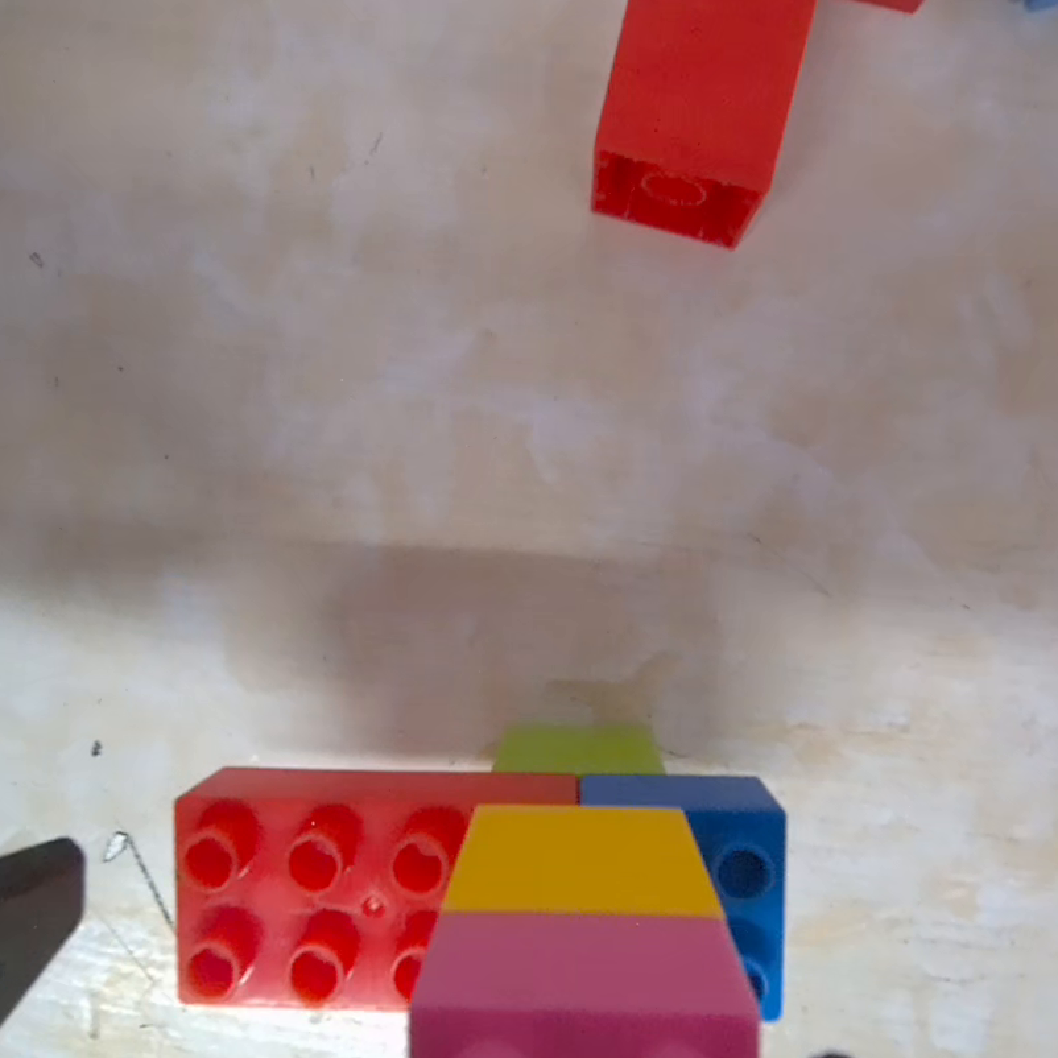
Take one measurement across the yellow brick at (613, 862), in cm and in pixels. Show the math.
Actual size ≈ 3.2 cm
Edges: (456, 859), (703, 864)
Size in the image = √((703 - 456)² + (864 - 859)²) = 247 px
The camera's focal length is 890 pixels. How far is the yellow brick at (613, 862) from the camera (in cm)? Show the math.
Distance from the camera = focal length · actual size / size in the image = 890 · 3.2 / 247 = 11.5 cm
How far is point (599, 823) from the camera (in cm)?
13.0
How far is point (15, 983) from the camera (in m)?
0.119
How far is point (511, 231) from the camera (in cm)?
18.8
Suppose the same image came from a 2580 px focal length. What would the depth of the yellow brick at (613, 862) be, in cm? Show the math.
Distance from the camera = focal length · actual size / size in the image = 2580 · 3.2 / 247 = 33.4 cm
